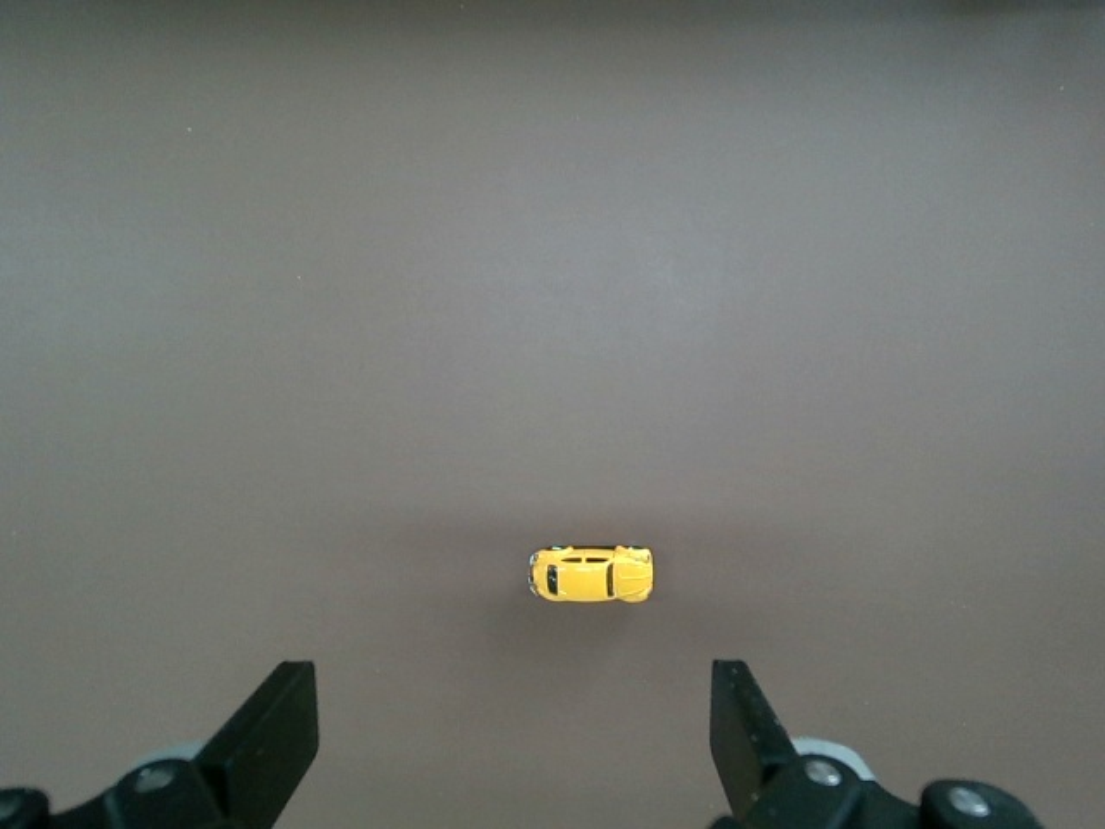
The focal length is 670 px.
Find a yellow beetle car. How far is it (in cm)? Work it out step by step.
Location: (565, 574)
Opposite edges: (529, 574), (651, 574)
Size in pixels = 651 − 529 = 122 px
Physical size ≈ 10.7 cm
Distance = focal length × physical size / size in pixels = 670 × 10.7 / 122 = 58.8 cm
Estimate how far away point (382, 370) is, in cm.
60.7
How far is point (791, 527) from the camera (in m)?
0.59
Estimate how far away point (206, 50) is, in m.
0.60
